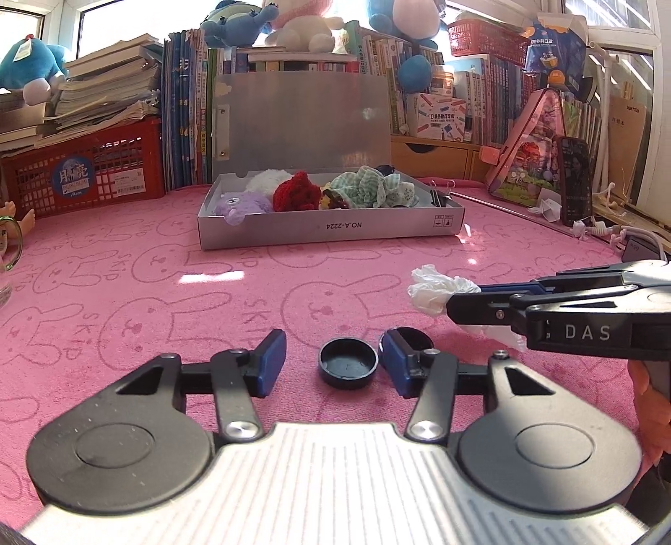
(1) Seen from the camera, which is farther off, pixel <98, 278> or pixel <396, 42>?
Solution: Pixel <396, 42>.
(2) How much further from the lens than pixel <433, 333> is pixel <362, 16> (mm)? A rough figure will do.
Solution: Approx. 309 mm.
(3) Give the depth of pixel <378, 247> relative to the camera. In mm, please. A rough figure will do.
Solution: Approx. 321 mm.
